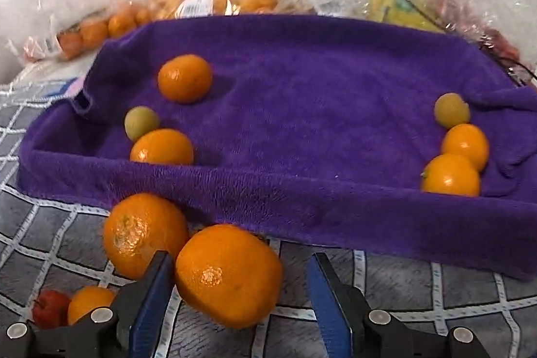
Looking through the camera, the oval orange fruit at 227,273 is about ten centimetres away.
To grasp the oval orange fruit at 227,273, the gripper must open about four centimetres.
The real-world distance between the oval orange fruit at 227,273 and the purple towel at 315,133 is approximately twelve centimetres.
